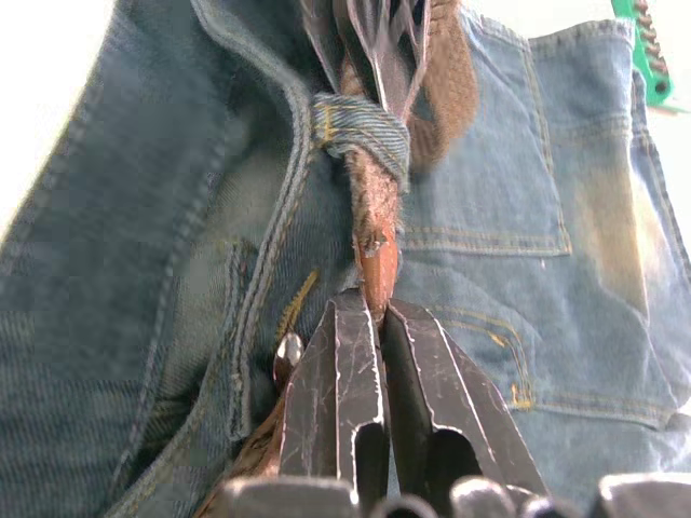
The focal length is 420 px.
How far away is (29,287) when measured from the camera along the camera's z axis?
4.25 inches

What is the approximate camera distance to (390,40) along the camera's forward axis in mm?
107

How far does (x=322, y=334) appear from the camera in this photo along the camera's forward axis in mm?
77

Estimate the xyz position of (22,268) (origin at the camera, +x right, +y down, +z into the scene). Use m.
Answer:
(-0.084, 0.004, 0.108)

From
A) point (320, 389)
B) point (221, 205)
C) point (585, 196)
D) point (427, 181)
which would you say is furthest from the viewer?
point (585, 196)

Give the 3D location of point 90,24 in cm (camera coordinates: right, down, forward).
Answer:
(-8.0, -7.2, 13.1)

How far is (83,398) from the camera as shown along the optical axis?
11.0cm

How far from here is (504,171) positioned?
227 mm

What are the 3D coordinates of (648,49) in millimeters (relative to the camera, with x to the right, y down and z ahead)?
(271, -185, 379)

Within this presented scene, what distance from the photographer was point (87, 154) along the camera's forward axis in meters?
0.12

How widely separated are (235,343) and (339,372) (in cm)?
5.1

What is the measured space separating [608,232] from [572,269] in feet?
0.16

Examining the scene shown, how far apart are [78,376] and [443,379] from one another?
0.317 feet

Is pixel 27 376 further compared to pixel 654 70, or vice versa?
pixel 654 70

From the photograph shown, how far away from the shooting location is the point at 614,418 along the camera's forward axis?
21.7 centimetres

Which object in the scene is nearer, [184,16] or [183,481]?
[183,481]

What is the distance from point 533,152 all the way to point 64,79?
0.23 meters

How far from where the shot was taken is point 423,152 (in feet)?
0.58

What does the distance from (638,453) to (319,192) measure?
0.746ft

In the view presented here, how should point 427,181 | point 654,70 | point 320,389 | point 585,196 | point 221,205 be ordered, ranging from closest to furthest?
point 320,389
point 221,205
point 427,181
point 585,196
point 654,70

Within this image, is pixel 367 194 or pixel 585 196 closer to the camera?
pixel 367 194

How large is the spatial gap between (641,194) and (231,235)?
0.33 meters

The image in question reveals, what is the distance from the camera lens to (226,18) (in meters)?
0.13
